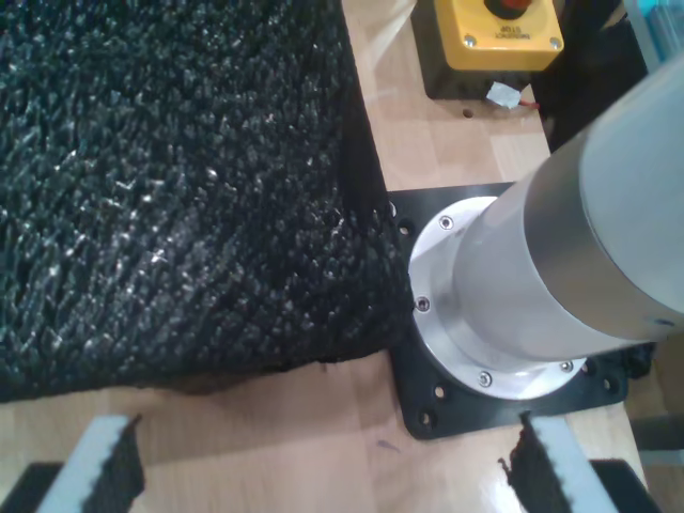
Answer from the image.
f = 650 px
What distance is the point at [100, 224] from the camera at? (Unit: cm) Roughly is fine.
26 centimetres

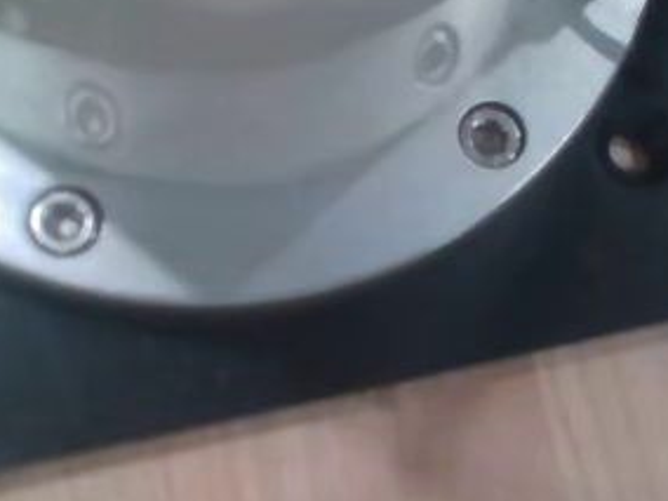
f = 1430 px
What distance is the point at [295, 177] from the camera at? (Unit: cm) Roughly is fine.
18 centimetres

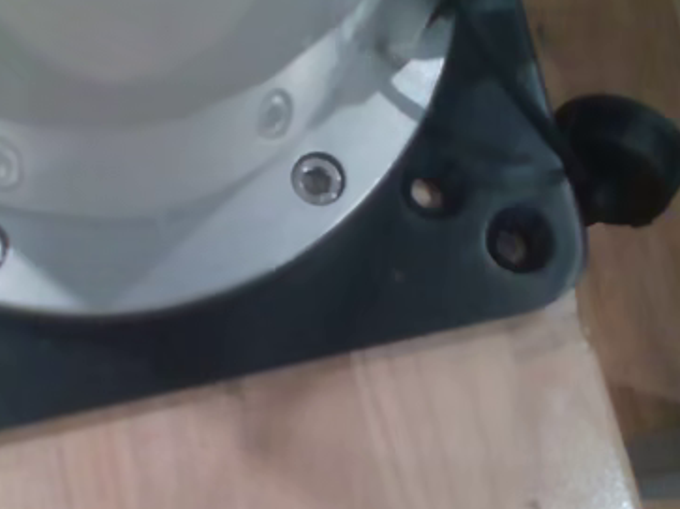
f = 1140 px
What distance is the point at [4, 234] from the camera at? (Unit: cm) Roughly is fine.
17 centimetres

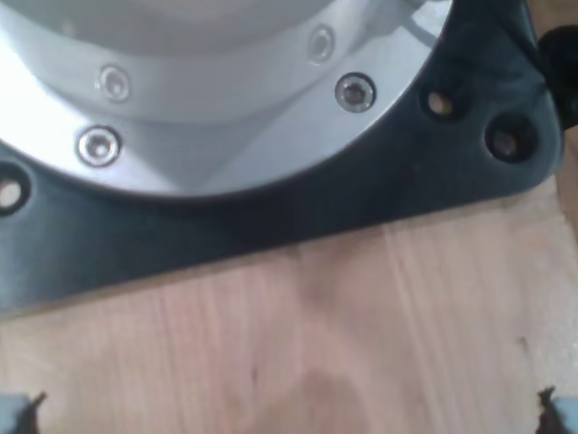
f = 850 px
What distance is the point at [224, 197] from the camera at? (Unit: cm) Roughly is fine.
18 centimetres

